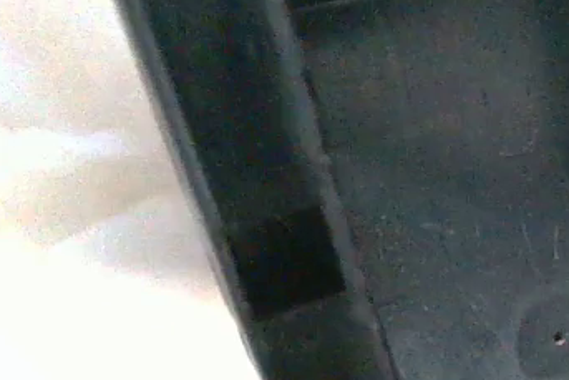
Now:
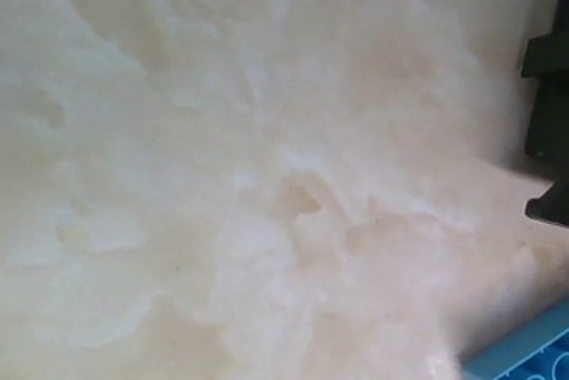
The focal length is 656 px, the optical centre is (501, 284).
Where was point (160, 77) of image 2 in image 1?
out of view
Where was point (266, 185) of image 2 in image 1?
out of view
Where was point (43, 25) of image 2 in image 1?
out of view
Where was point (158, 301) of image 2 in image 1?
out of view
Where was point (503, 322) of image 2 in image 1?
out of view
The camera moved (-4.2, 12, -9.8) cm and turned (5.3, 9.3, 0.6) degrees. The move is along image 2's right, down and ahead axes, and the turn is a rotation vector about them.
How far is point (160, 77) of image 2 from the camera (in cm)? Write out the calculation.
In image 1: out of view, so can't triangulate
Depth ≈ 17.2 cm
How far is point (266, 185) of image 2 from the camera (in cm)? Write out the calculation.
In image 1: out of view, so can't triangulate
Depth ≈ 19.2 cm
